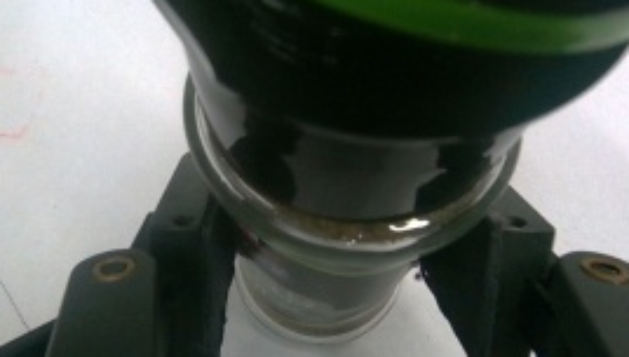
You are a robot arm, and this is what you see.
How do the spot at [69, 344] and the spot at [109, 99] compare, which is closer to the camera?
Options: the spot at [109, 99] | the spot at [69, 344]
Answer: the spot at [69, 344]
Given the spot at [64, 228] and the spot at [294, 327], return the one farther from the camera.
Options: the spot at [294, 327] | the spot at [64, 228]
Answer: the spot at [64, 228]
Is the separation between the spot at [559, 233] and the camera under 10 inches?
Options: No | Yes
Answer: Yes
More than 2 inches between the camera and the spot at [564, 240]?
Options: No | Yes
Answer: Yes
What's the camera's distance to the spot at [360, 306]?
Options: 1.7 inches | 3.5 inches
Answer: 3.5 inches
Can you estimate how far the spot at [64, 228] is from the spot at [69, 344]?
Options: 3.7 inches | 1.7 inches | 8.1 inches
Answer: 3.7 inches
how far is the spot at [360, 306] from the spot at [109, 99] in real life
Options: 2.0 inches | 8.7 inches | 4.2 inches
Answer: 4.2 inches
How far apart are the spot at [294, 327] and the spot at [564, 240] in real space, point to point?
Options: 5.3 inches | 9.2 inches | 3.1 inches
Answer: 3.1 inches
